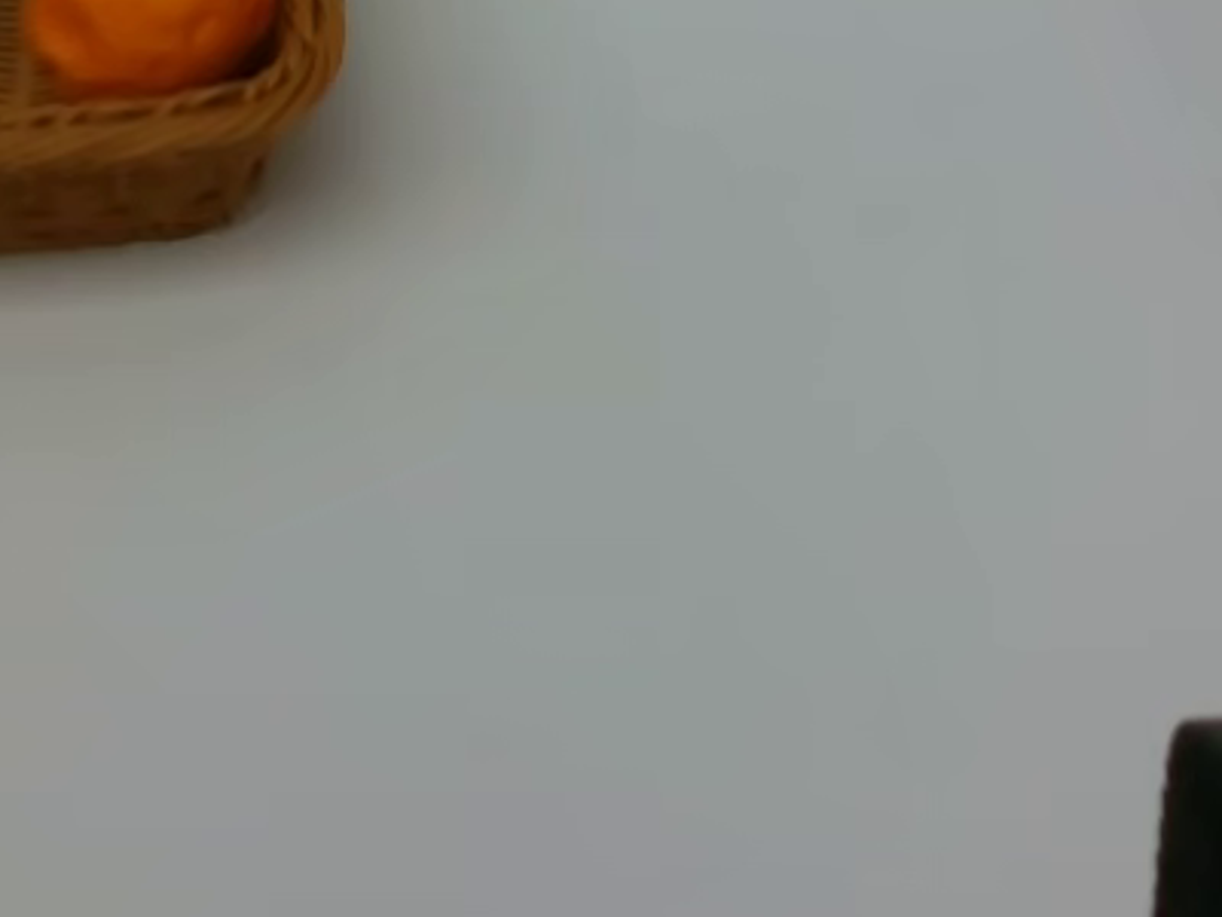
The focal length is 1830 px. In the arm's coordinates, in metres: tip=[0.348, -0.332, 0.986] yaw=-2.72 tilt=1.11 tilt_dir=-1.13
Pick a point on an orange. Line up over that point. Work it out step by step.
Orange: pixel (154, 1)
Where the gripper would land: below the picture
Offset right in the picture ≈ -0.097 m
Offset up in the picture ≈ 0.358 m
Picture right, in the arm's axes = (cos(yaw), sin(yaw)) = (cos(-2.72), sin(-2.72)) = (-0.912, -0.409)
Picture up, in the arm's axes = (-sin(yaw), cos(yaw)) = (0.409, -0.912)
Move = offset right × picture right + offset up × picture up = -0.097 × (-0.912, -0.409) + 0.358 × (0.409, -0.912) = (0.235, -0.287) m
Goal = tip + move = (0.348, -0.332) + (0.235, -0.287) = (0.583, -0.619) m
Length of the move = √(0.235² + (-0.287)²) = 0.371 m
Lined up to begin with (within 0.02 m)? 0.371 ≥ 0.02, so no
